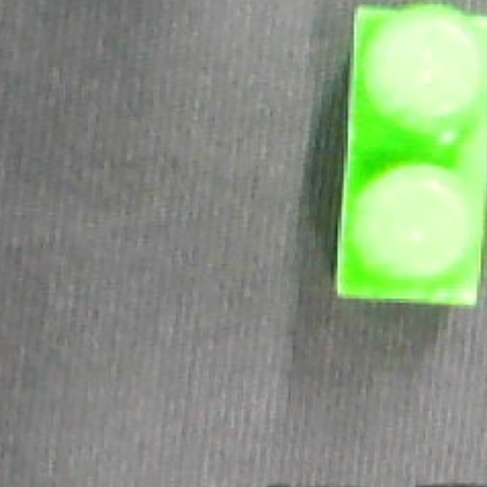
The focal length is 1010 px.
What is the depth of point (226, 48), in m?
0.241
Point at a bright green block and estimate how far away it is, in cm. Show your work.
Location: (424, 58)
Endpoints: (407, 302), (428, 4)
Apparent span = √((428 − 407)² + (302 − 4)²) = 299 px
Physical span ≈ 6.0 cm
Depth = focal length × physical span ÷ apparent span = 1010 × 6.0 ÷ 299 = 20.3 cm
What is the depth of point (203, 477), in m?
0.241
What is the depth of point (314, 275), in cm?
24.4
